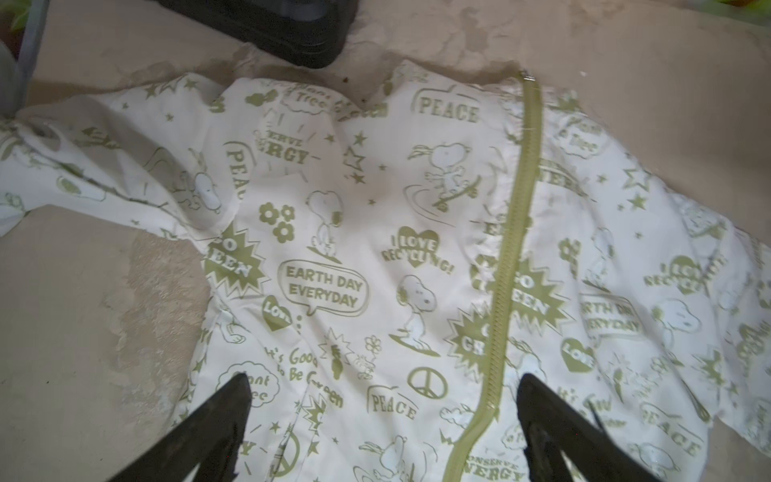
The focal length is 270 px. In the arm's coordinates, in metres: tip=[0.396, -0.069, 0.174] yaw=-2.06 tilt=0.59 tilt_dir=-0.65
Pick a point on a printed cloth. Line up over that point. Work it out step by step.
Printed cloth: at (338, 206)
Going straight down, the gripper lands at: (367, 325)
Gap right in the image ~ -0.024 m
Gap up in the image ~ 0.088 m
Image right, in the arm's axes = (cos(yaw), sin(yaw)) = (cos(-2.06), sin(-2.06)) = (-0.470, -0.883)
Image up, in the arm's axes = (-sin(yaw), cos(yaw)) = (0.883, -0.470)
Move = gap right * image right + gap up * image up = -0.024 * (-0.470, -0.883) + 0.088 * (0.883, -0.470) = (0.089, -0.020) m
Goal = tip + move = (0.396, -0.069) + (0.089, -0.020) = (0.485, -0.089) m
Distance to move = sqrt(0.089**2 + (-0.020)**2) = 0.091 m
Lined up before moving (within 0.02 m)? 0.091 >= 0.02, so no
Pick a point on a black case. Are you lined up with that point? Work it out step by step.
Black case: at (295, 29)
Going straight down, the gripper lands at: (367, 325)
Gap right in the image ~ -0.060 m
Gap up in the image ~ 0.221 m
Image right, in the arm's axes = (cos(yaw), sin(yaw)) = (cos(-2.06), sin(-2.06)) = (-0.470, -0.883)
Image up, in the arm's axes = (-sin(yaw), cos(yaw)) = (0.883, -0.470)
Move = gap right * image right + gap up * image up = -0.060 * (-0.470, -0.883) + 0.221 * (0.883, -0.470) = (0.223, -0.051) m
Goal = tip + move = (0.396, -0.069) + (0.223, -0.051) = (0.619, -0.120) m
Distance to move = sqrt(0.223**2 + (-0.051)**2) = 0.229 m
Lined up (within 0.02 m)? 0.229 >= 0.02, so no
